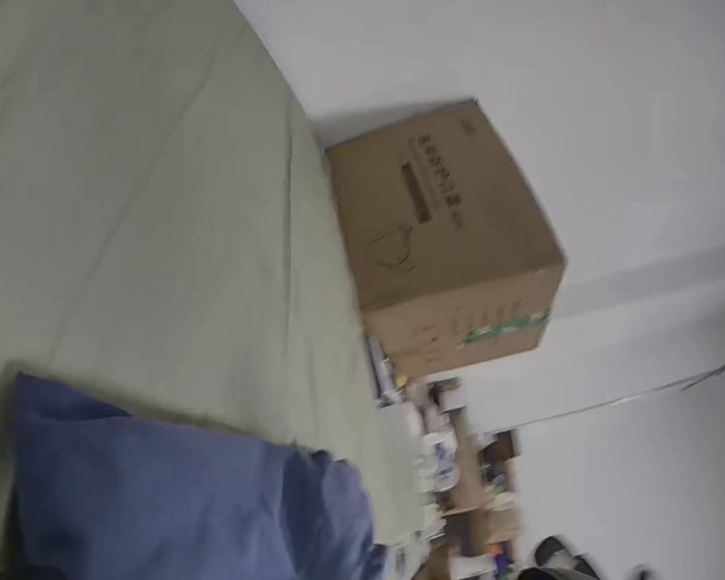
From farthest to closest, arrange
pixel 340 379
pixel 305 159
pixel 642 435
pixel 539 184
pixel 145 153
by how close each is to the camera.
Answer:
pixel 642 435, pixel 539 184, pixel 305 159, pixel 340 379, pixel 145 153

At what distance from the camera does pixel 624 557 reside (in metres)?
2.399

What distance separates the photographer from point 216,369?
9.64 inches

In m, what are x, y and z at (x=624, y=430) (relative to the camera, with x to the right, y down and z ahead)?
(2.375, 1.069, 2.910)

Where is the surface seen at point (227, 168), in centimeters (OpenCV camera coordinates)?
(-12.5, -12.3, 36.3)

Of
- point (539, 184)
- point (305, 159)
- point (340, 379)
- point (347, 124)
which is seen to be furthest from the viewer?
point (539, 184)

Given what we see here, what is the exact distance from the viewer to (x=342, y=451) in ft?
1.544

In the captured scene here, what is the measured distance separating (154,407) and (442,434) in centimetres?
120.9

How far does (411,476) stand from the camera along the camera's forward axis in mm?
767

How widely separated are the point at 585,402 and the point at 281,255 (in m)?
3.312

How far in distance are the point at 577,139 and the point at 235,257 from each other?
4.656ft

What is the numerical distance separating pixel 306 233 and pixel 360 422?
12.11 inches

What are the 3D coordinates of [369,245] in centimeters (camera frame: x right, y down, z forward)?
(1.9, -11.1, 99.1)

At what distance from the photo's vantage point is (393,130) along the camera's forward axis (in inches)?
46.36

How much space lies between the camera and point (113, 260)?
7.05 inches

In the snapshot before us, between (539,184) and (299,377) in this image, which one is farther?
(539,184)

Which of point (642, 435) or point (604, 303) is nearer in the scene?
point (604, 303)

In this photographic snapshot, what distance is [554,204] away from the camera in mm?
1588

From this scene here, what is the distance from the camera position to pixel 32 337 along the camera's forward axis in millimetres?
117

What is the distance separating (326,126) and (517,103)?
1.976 ft

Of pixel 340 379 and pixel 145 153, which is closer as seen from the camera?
pixel 145 153

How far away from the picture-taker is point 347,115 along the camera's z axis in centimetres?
113.8

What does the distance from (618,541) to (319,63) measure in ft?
12.491
